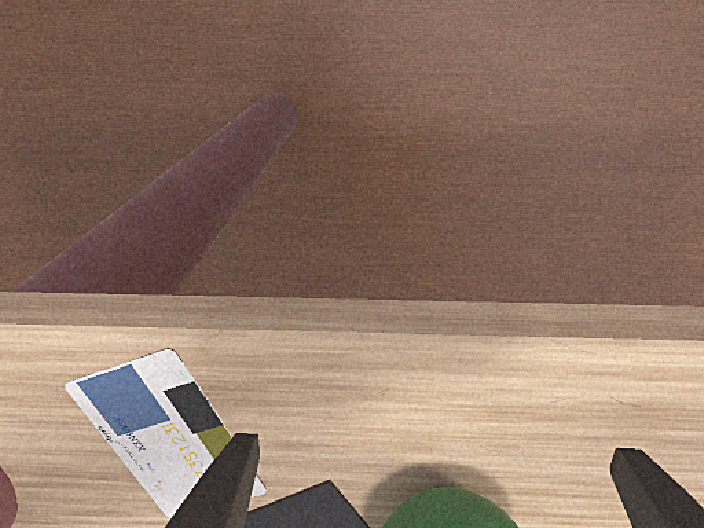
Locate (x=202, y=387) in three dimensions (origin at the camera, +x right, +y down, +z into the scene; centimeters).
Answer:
(-6.2, 5.1, 21.9)

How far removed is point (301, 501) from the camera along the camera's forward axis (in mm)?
243

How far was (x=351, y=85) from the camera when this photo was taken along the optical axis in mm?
1055

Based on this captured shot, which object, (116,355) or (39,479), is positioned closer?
(116,355)

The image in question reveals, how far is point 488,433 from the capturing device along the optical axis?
22.2cm

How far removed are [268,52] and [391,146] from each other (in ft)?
0.995

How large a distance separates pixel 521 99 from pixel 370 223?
0.399 meters

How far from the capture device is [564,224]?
1.159m

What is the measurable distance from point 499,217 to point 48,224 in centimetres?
102.4

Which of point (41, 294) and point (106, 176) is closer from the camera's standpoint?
point (41, 294)

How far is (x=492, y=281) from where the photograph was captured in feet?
4.030

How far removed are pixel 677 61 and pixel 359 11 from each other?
607 mm

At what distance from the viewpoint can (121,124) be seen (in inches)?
43.84

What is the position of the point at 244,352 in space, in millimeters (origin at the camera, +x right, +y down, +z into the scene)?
(-43, 35, 211)

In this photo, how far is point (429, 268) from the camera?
4.013ft

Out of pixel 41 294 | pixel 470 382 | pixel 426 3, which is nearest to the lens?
pixel 470 382

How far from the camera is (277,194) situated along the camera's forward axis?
3.817 feet

